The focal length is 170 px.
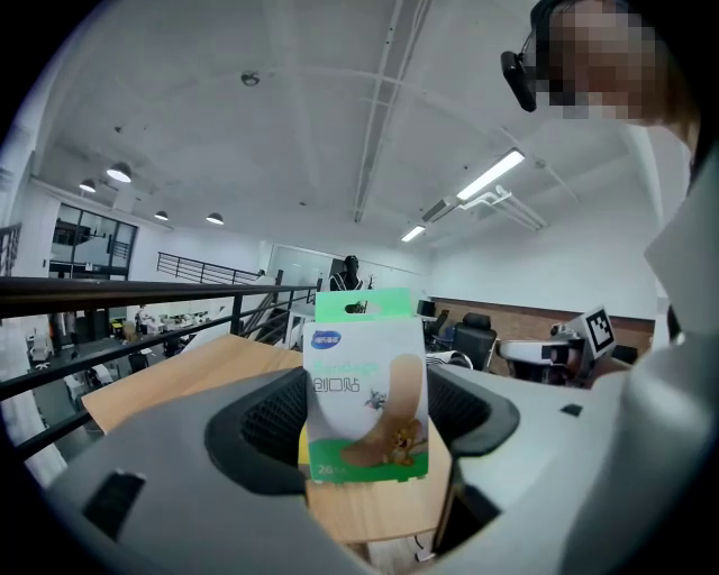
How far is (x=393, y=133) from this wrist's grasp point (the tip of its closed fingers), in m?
2.866

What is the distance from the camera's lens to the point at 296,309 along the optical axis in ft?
7.301

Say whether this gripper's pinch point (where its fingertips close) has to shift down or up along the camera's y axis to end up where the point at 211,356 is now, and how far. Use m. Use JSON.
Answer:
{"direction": "down", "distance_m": 0.250}

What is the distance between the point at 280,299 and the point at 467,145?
6.497 meters

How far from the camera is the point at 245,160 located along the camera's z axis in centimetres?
286.0

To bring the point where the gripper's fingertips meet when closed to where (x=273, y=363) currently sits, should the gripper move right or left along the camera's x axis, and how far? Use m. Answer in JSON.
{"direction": "left", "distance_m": 0.407}

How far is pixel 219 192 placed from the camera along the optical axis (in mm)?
4188

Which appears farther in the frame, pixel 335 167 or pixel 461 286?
pixel 461 286

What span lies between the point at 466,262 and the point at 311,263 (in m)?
5.233

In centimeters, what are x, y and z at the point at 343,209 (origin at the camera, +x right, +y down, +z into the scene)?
(-57.5, -240.6, 500.8)

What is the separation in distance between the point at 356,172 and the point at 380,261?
3.075 metres

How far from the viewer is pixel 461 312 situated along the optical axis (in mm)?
4070

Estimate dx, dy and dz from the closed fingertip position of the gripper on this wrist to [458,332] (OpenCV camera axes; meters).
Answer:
(1.263, 0.557, 1.894)

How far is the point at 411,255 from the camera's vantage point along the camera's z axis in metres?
5.775

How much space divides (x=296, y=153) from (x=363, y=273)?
12.983ft

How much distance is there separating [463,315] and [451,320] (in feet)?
1.689

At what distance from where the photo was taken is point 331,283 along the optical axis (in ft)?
6.171

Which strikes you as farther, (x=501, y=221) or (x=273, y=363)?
(x=501, y=221)

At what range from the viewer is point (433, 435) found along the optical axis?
0.412m

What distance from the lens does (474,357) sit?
5.780 ft

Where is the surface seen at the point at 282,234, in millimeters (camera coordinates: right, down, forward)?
(-2789, -1848, 5534)

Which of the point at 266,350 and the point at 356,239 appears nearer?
the point at 266,350

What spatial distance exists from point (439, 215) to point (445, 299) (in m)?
2.804

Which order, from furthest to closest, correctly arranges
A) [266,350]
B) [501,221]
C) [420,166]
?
1. [501,221]
2. [420,166]
3. [266,350]

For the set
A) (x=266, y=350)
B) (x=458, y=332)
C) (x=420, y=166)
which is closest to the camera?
(x=266, y=350)

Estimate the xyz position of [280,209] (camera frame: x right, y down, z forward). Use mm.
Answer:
(-2854, -2709, 5332)

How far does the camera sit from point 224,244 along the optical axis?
5.182 metres
